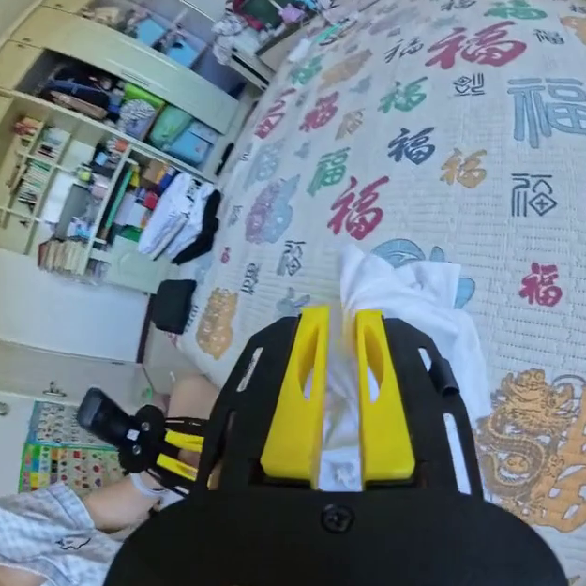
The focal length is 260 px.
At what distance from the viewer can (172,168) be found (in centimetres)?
231.5

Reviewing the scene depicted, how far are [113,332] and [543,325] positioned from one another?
3698mm

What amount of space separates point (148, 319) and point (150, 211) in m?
1.361

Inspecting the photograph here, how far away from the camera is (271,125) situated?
2.731 ft

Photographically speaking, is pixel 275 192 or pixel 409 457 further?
pixel 275 192

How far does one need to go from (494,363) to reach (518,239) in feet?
0.508

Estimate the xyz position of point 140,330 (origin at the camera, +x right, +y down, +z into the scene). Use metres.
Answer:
(-2.000, 0.441, 3.135)

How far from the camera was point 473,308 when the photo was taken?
0.265 meters

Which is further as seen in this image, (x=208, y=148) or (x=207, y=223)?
(x=208, y=148)

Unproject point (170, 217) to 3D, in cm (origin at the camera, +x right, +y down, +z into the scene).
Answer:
(-41.8, -25.4, 83.6)

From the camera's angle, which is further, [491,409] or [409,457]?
[491,409]

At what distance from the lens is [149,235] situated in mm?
952

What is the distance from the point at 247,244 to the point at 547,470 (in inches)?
28.99

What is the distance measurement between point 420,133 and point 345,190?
0.571 ft

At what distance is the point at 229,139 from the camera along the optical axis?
261.7 cm

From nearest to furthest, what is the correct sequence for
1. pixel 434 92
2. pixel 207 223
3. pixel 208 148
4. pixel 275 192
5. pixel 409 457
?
pixel 409 457
pixel 434 92
pixel 275 192
pixel 207 223
pixel 208 148

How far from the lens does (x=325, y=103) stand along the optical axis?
63.9 cm

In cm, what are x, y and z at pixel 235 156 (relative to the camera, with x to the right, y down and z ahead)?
(-23.4, -53.0, 95.4)

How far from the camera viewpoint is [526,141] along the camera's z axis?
0.245 m

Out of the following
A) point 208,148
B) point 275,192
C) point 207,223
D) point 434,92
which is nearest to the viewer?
point 434,92

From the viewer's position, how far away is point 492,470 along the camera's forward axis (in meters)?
0.194

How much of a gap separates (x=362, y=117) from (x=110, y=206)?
8.557ft

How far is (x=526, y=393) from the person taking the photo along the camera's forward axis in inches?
7.70
